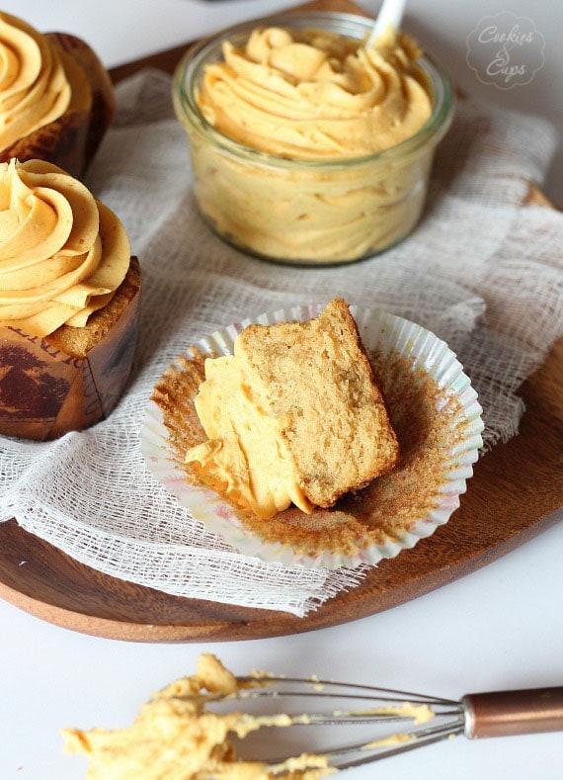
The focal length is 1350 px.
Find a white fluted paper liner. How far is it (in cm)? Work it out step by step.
Position in the image: (372, 340)
Edge pixels: (168, 488), (476, 396)
Span in the image = √((476 − 168)² + (488 − 396)²) = 321 px
Physical span ≈ 10.8 cm
Distance = focal length × physical span / span in the image = 1350 × 10.8 / 321 = 45.4 cm
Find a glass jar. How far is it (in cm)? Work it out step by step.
Position in the image: (305, 186)
Edge pixels: (189, 138), (424, 200)
Span in the image = √((424 − 189)² + (200 − 138)²) = 243 px
Physical span ≈ 9.7 cm
Distance = focal length × physical span / span in the image = 1350 × 9.7 / 243 = 53.9 cm
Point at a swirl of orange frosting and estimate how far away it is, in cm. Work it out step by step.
Position in the image: (315, 94)
Edge pixels: (199, 92), (430, 96)
Span in the image = √((430 − 199)² + (96 − 92)²) = 231 px
Physical span ≈ 9.0 cm
Distance = focal length × physical span / span in the image = 1350 × 9.0 / 231 = 52.6 cm
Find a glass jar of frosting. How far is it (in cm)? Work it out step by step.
Position in the image: (311, 134)
Edge pixels: (175, 109), (432, 158)
Span in the image = √((432 − 175)² + (158 − 109)²) = 262 px
Physical span ≈ 10.3 cm
Distance = focal length × physical span / span in the image = 1350 × 10.3 / 262 = 53.1 cm
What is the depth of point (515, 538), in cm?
46.0
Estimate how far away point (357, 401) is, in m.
0.448
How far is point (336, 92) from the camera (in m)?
0.514
